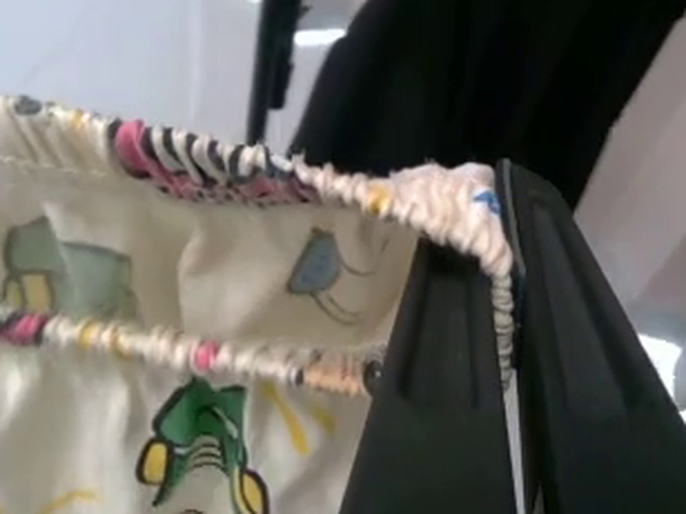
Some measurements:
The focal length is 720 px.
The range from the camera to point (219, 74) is 1562 millimeters.
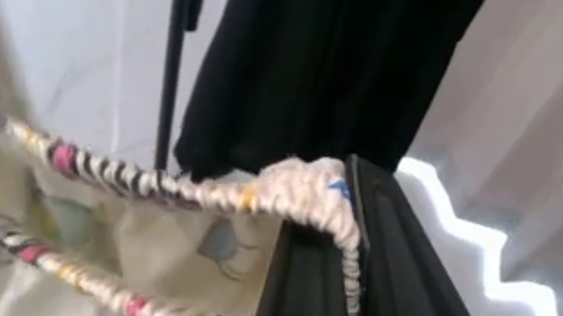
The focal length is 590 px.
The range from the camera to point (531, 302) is 1254 millimeters.
